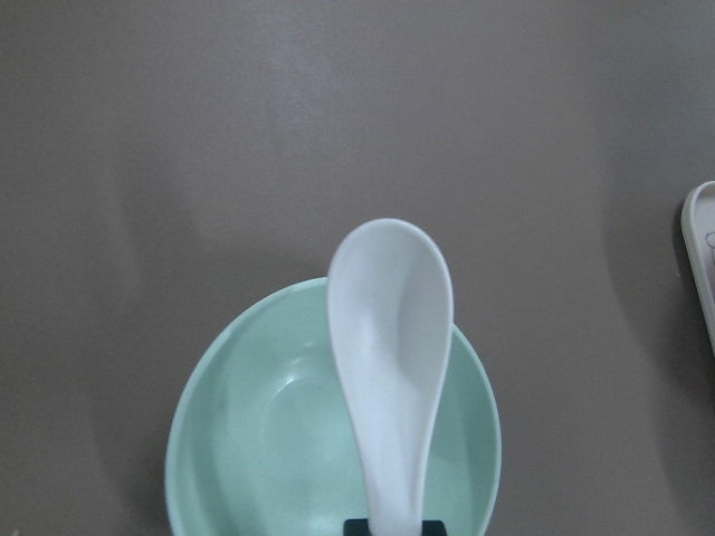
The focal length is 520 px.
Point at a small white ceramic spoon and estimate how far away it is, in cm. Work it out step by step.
Position in the image: (391, 313)
Opposite edges: (340, 377), (444, 377)
Apparent span = 444 − 340 = 104 px
Physical span ≈ 3.1 cm
Depth = focal length × physical span ÷ apparent span = 520 × 3.1 ÷ 104 = 15.5 cm
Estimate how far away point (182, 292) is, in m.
0.241
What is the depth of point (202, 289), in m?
0.244
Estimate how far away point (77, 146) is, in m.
0.236
